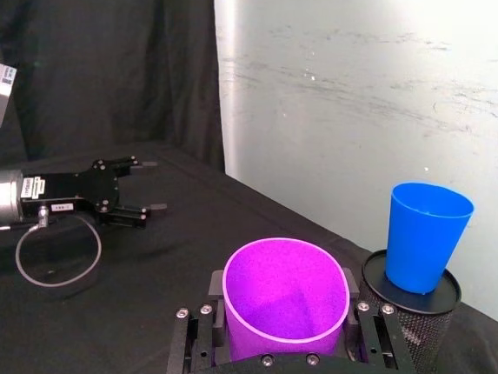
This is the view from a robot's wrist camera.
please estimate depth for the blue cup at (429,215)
Around 25.4 centimetres.
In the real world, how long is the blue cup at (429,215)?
Somewhere around 9.5 centimetres.
